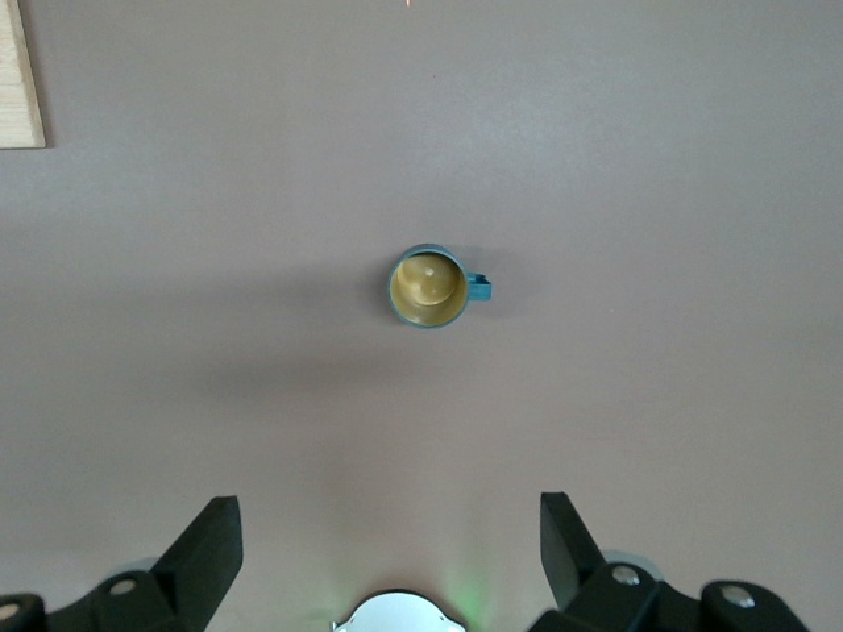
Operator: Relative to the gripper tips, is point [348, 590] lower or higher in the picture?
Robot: Point [348, 590] is lower in the picture.
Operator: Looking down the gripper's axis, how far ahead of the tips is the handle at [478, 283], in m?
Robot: 0.414 m along the approach axis.
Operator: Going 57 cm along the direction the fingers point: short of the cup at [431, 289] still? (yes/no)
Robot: no
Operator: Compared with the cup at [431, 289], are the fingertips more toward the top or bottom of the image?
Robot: The fingertips are nearer the bottom of the image than the cup at [431, 289].
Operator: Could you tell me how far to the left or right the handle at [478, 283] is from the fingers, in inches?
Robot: Should be 2.9 in to the right.
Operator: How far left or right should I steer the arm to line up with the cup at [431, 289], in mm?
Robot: Looks like 23 mm to the right.
